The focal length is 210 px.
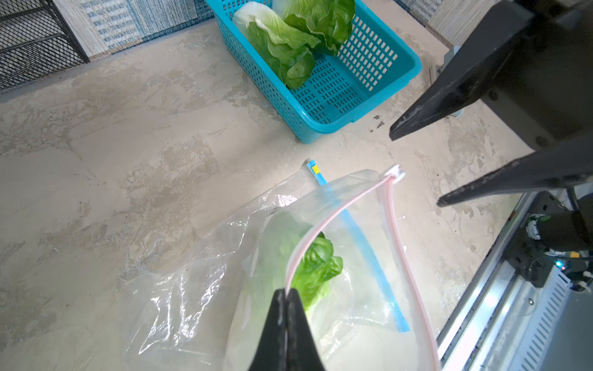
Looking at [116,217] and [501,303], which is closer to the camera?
[116,217]

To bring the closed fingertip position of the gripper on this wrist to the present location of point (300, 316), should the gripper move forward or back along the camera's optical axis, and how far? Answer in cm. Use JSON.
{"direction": "back", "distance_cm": 1.9}

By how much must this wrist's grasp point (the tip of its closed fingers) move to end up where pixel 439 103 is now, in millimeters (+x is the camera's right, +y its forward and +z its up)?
(93, 30, 94)

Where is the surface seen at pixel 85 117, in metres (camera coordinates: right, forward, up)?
(-0.333, 0.344, 0.097)

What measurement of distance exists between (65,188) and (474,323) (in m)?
0.653

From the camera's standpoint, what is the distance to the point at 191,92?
392 millimetres

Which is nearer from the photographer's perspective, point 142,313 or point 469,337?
point 142,313

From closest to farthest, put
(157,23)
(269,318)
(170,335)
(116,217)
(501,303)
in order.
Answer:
(269,318) → (170,335) → (116,217) → (501,303) → (157,23)

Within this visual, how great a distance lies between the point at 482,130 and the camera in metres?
0.473

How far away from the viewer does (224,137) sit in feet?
1.212

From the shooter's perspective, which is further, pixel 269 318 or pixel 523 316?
pixel 523 316

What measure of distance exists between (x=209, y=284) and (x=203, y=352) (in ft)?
0.242

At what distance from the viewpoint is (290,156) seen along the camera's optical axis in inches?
14.79

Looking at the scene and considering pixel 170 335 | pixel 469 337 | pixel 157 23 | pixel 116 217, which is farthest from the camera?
pixel 157 23

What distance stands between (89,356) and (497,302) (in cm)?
59.5

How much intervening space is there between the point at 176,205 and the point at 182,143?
10.2 centimetres

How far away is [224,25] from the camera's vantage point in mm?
338

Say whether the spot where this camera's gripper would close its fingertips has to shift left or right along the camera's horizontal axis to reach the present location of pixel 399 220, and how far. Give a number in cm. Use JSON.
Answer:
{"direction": "right", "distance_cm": 19.9}

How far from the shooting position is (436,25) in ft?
1.955

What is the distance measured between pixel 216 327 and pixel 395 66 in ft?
1.625

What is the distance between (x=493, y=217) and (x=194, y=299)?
1.787ft

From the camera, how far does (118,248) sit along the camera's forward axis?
0.287 meters

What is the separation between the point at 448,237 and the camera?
37.0cm

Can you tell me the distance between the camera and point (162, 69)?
1.314 ft

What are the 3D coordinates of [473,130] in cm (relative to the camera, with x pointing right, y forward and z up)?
(42.5, 46.9, 10.4)

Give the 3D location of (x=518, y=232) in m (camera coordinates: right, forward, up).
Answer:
(0.435, 0.389, -0.094)

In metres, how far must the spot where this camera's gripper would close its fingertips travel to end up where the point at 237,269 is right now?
0.229
